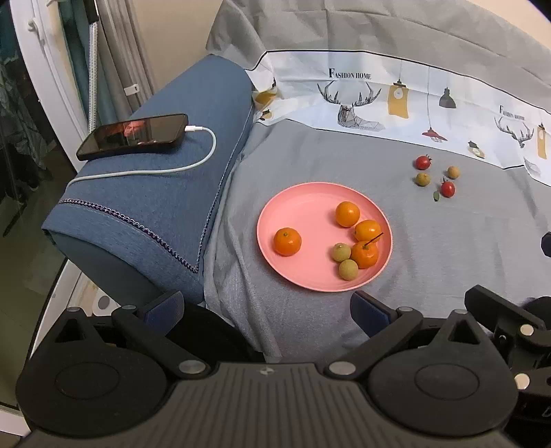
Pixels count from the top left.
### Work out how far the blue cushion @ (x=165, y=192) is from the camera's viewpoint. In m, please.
0.271 metres

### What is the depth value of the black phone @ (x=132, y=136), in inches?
11.4 inches

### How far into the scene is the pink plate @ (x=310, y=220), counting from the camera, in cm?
39.3 centimetres

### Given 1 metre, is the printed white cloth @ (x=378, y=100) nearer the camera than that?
yes

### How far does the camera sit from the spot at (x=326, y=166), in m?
0.487 metres

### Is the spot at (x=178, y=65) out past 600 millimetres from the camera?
yes

